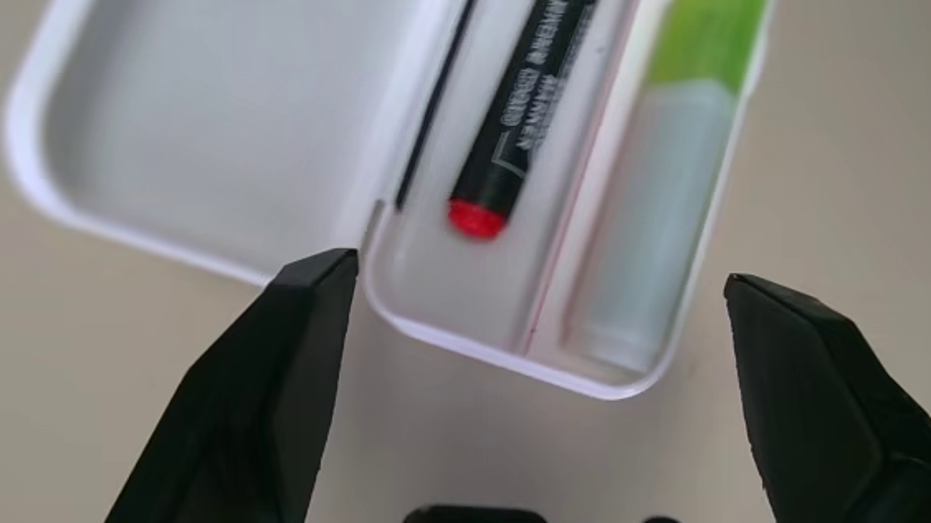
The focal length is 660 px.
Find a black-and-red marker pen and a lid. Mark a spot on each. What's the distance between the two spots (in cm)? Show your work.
Black-and-red marker pen: pixel (523, 108), depth ≈ 18.1 cm
Lid: pixel (222, 91), depth ≈ 14.1 cm
Offset across the image ≈ 6.7 cm
Depth offset = 18.1 − 14.1 = 4.0 cm
Distance = √(offset across the image² + depth offset²) = √(6.7² + 4.0²) = 7.8 cm
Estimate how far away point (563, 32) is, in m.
0.184
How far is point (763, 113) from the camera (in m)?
0.185
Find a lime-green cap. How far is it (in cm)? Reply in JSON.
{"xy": [710, 22], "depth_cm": 17.9}
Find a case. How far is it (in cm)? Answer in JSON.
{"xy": [258, 30], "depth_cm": 14.5}
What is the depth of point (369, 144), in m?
0.183
